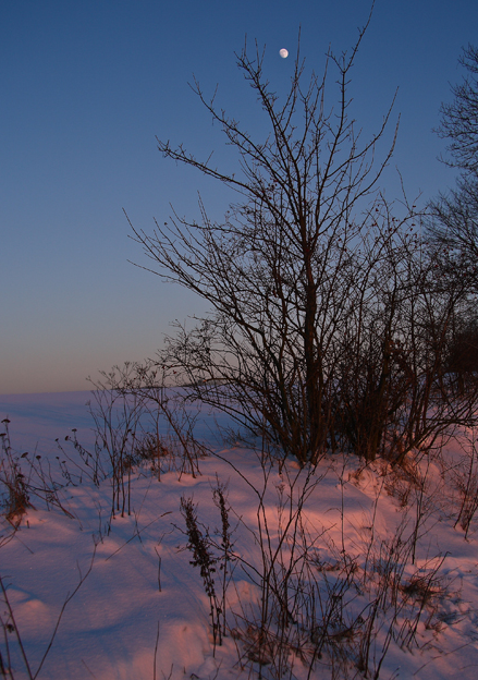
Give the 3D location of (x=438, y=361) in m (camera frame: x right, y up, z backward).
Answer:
(2.14, -0.23, -4.75)

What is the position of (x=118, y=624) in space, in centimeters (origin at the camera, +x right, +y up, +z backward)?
(-52, -124, -189)

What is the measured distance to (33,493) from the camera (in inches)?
136

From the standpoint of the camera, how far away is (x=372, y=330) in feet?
15.9

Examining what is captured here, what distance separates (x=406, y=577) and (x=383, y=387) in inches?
85.0

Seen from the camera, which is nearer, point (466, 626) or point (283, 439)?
point (466, 626)

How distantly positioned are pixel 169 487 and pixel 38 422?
717cm

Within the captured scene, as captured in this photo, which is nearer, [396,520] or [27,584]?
[27,584]

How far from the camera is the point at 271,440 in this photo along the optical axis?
4.69 metres

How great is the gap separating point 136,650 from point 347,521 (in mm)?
2227

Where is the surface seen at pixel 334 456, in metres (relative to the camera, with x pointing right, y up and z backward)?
(1.02, -1.24, -4.69)

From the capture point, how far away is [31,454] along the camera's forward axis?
559cm

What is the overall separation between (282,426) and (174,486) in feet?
5.04

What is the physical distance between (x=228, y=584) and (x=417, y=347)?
3.44 metres

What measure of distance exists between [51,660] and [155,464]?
8.17 ft

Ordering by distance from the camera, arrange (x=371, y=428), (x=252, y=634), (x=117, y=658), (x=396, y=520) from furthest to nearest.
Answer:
(x=371, y=428)
(x=396, y=520)
(x=252, y=634)
(x=117, y=658)

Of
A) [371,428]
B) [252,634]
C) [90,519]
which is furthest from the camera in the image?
[371,428]

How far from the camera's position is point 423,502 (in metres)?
4.33

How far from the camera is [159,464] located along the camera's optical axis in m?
4.03

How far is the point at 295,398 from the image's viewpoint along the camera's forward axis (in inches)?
181

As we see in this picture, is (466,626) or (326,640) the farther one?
(466,626)

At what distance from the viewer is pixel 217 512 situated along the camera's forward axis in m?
3.21

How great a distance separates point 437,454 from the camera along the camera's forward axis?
5.22m
